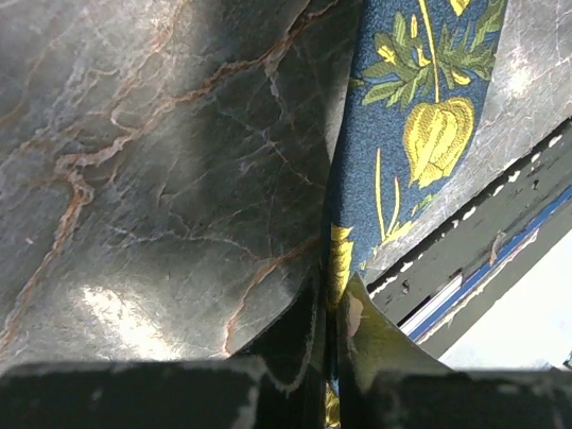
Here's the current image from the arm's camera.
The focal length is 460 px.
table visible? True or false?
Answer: true
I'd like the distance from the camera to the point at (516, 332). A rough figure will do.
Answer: ~373 millimeters
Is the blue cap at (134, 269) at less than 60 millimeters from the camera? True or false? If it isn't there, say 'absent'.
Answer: absent
